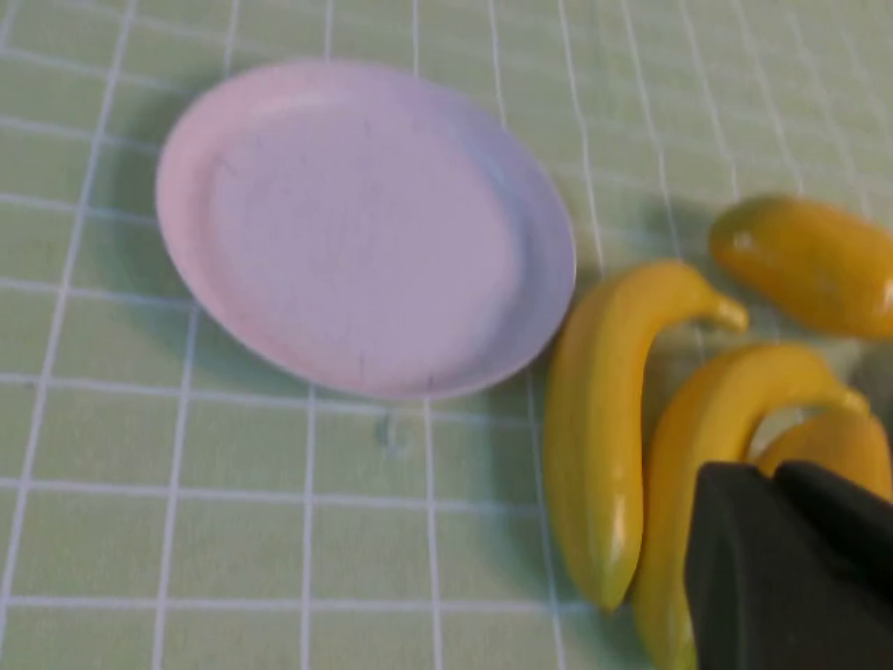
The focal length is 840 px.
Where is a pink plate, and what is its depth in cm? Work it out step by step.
Pixel: (355, 219)
Endpoints: (163, 151), (566, 307)
Apparent size = √((566 - 163)² + (307 - 151)²) = 432 px
Actual size ≈ 18.4 cm
Distance from the camera = focal length × actual size / apparent size = 840 × 18.4 / 432 = 35.8 cm
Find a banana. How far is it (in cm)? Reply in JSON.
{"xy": [596, 369], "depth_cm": 34.0}
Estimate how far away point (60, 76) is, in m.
0.371
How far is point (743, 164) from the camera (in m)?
0.484
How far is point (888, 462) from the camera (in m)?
0.338
